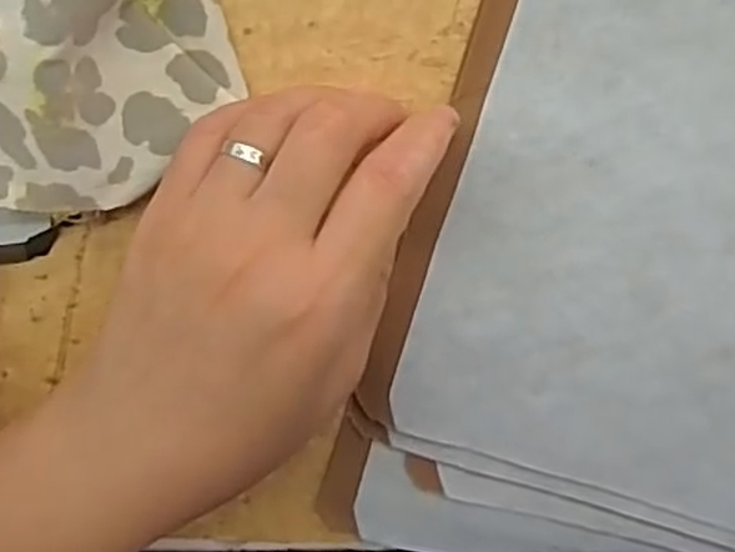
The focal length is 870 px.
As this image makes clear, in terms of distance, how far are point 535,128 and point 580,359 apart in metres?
0.079

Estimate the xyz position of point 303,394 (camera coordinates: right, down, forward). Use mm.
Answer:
(-18, 30, 239)

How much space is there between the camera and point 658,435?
313 mm

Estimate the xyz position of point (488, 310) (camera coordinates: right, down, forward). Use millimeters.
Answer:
(38, 10, 296)

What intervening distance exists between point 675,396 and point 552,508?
2.28 inches

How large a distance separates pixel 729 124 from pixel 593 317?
7.4 centimetres

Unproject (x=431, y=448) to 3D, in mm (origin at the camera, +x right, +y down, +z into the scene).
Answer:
(20, 56, 313)

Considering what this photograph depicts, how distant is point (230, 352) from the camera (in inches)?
8.97

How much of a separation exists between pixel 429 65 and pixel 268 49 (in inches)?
2.03

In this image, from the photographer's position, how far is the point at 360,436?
310mm

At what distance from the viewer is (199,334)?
0.754 ft

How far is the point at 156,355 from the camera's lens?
235mm

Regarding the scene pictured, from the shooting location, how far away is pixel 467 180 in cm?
28.2

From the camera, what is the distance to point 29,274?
11.30 inches

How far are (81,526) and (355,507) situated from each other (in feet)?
0.335

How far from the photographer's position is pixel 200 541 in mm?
322

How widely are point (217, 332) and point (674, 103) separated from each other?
0.159 meters

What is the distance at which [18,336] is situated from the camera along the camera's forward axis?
0.295 m
